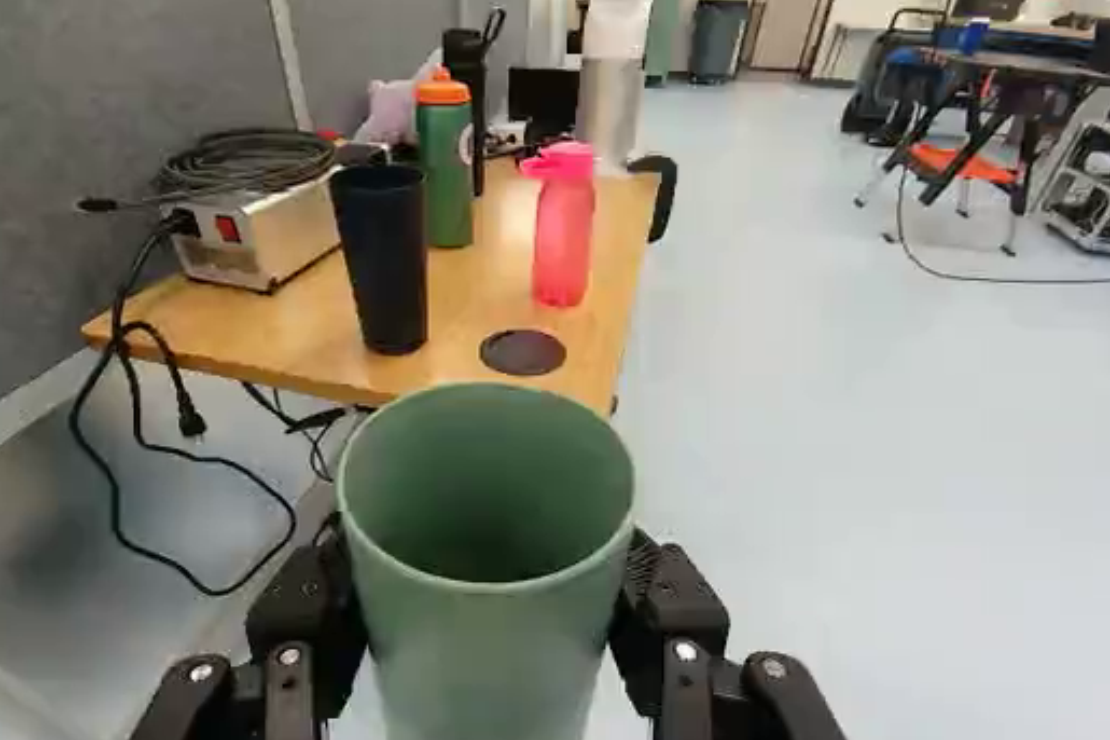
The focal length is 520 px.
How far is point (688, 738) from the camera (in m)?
0.102
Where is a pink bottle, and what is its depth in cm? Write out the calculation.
Pixel: (563, 238)
Edge pixels: (557, 143), (557, 307)
Apparent size = 307 - 143 = 164 px
True size: about 17.8 cm
Depth = focal length * true size / apparent size = 520 * 17.8 / 164 = 56.4 cm
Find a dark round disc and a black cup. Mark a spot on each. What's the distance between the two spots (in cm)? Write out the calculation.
Dark round disc: at (520, 352), depth: about 55.2 cm
Black cup: at (382, 257), depth: about 47.1 cm
Difference across the image: about 15.1 cm
Depth difference = 55.2 - 47.1 = 8.1 cm
Straight-line distance = sqrt(difference across the image^2 + depth difference^2) = sqrt(15.1^2 + 8.1^2) = 17.1 cm
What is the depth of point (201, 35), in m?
0.705
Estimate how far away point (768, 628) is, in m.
1.053
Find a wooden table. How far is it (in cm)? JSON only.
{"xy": [281, 333], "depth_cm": 57.9}
